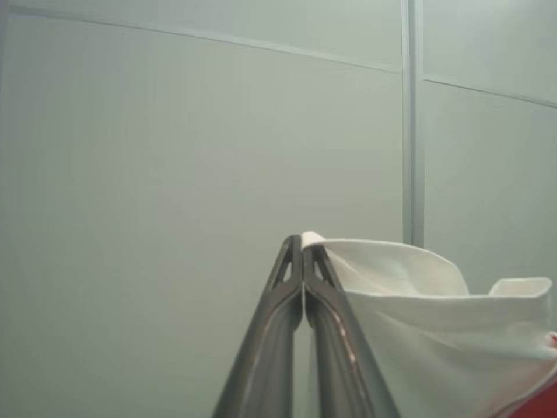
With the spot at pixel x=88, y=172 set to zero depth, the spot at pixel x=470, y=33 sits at 226 mm.
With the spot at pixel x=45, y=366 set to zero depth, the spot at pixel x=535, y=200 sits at 293 mm.
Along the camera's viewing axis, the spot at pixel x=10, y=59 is 613 mm out.
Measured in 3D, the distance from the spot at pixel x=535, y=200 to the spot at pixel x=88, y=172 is 1295 mm.
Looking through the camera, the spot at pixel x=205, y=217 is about 675 mm away.
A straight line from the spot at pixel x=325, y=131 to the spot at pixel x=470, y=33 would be 616 mm long.
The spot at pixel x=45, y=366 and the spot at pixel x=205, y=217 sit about 438 mm from each other.
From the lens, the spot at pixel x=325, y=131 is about 749 mm away.
